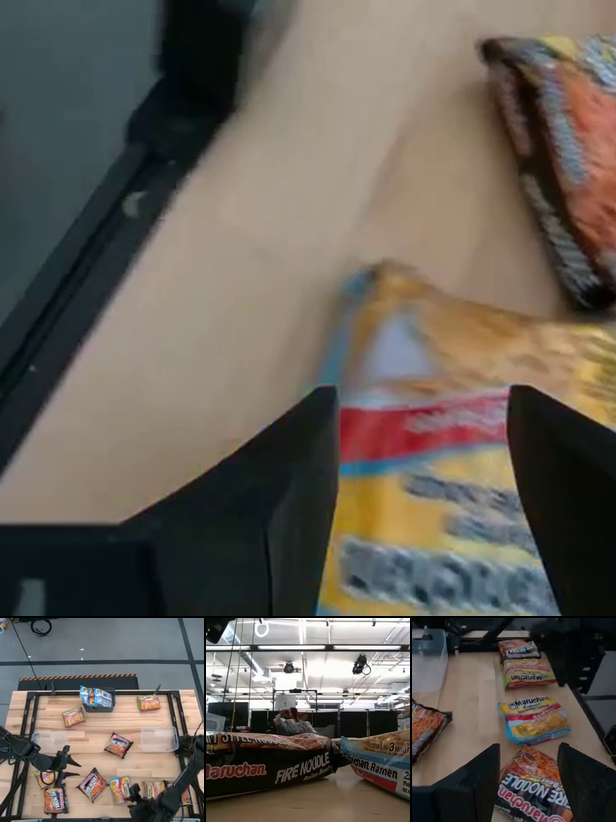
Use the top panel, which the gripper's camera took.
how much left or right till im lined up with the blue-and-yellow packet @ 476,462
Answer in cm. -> 1.7 centimetres right
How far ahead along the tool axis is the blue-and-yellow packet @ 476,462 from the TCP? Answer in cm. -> 3.6 centimetres
